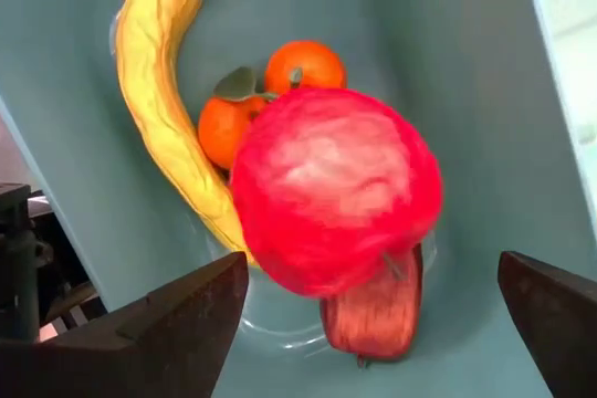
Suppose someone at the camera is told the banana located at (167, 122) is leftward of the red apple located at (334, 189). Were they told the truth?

Yes.

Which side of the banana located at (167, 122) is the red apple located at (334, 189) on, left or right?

Right.

